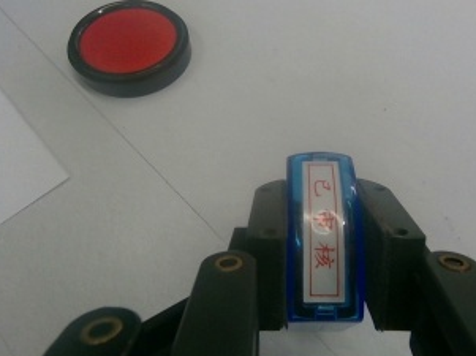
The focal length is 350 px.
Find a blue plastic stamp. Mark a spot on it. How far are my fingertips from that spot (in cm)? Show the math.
Where the fingertips would meet: pixel (316, 209), depth ≈ 11.2 cm
Blue plastic stamp: pixel (324, 252), depth ≈ 8.9 cm
Forward = object depth − fingertip depth = 8.9 − 11.2 = -2.3 cm
Right of the fingertips ≈ 0.1 cm
Down from the fingertips ≈ 1.0 cm
Straight-line distance = √(forward² + right² + down²) = √((-2.3)² + 0.1² + 1.0²) = 2.5 cm
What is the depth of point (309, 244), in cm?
9.0
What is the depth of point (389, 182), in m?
0.181
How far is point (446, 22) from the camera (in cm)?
23.9
